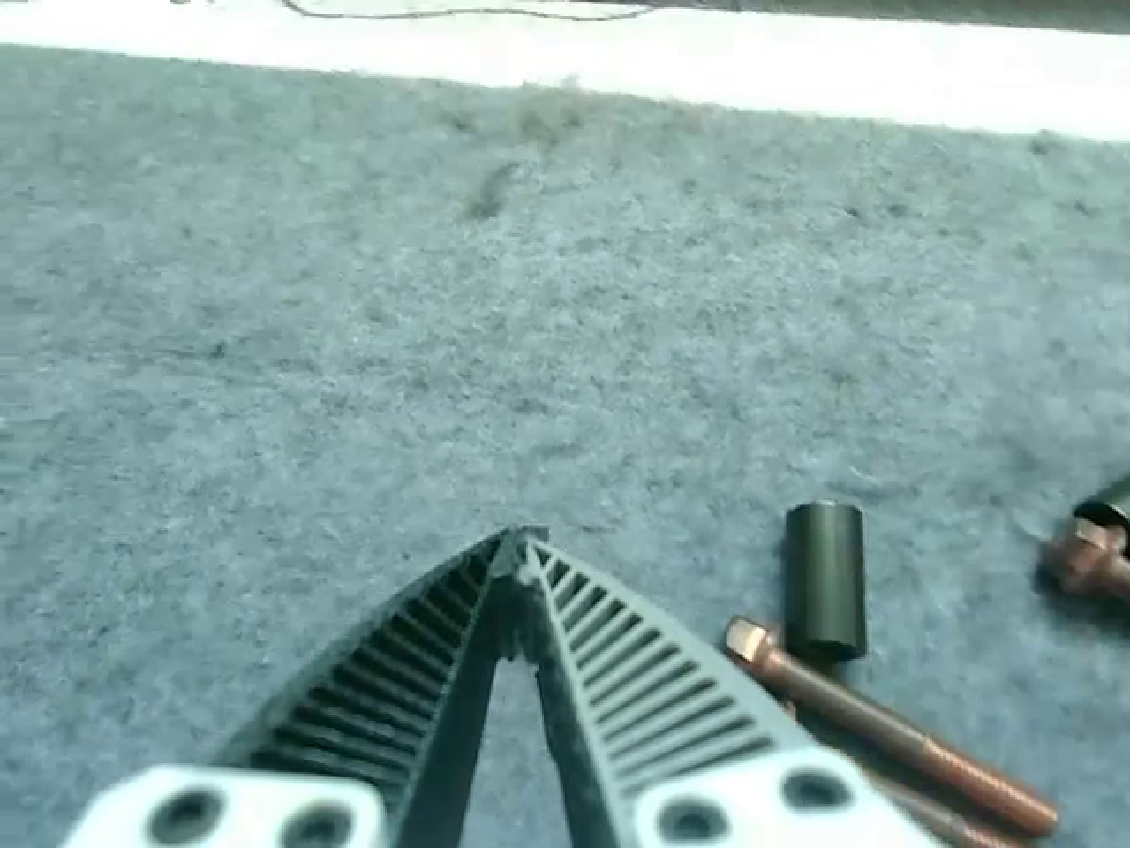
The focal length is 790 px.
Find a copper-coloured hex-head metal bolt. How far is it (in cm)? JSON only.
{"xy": [1084, 560], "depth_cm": 18.0}
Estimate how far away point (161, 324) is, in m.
0.241
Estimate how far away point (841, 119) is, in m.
0.281
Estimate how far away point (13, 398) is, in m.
0.229
